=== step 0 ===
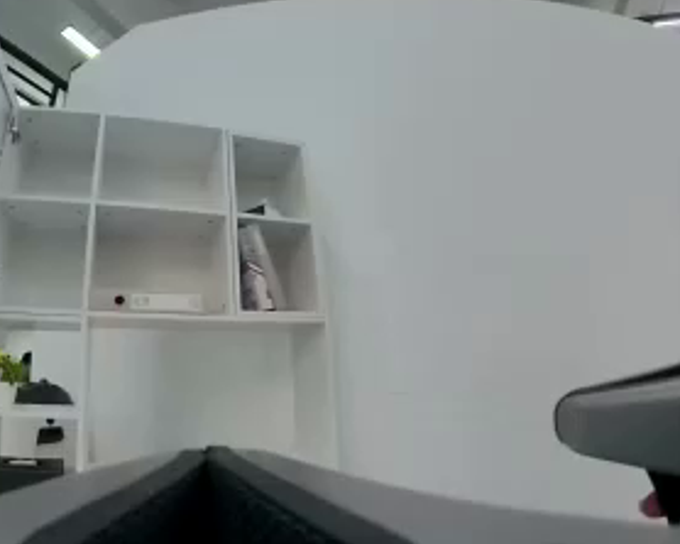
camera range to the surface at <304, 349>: 1240 millimetres
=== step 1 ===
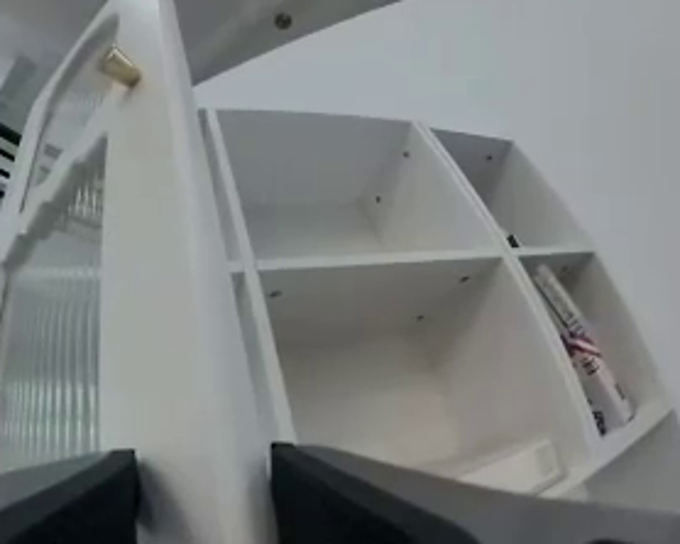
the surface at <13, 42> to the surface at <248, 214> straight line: 3561 millimetres
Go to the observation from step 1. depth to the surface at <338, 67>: 1596 millimetres
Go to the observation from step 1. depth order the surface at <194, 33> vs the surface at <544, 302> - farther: the surface at <194, 33>
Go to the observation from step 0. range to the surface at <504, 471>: 1108 millimetres
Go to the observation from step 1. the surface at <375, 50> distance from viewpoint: 1535 millimetres
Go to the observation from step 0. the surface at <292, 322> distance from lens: 1091 millimetres
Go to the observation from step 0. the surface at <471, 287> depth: 1287 millimetres
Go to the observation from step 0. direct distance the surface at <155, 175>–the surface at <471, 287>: 1161 millimetres
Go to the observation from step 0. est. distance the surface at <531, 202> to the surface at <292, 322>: 910 millimetres
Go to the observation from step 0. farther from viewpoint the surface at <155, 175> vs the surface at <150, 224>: the surface at <155, 175>
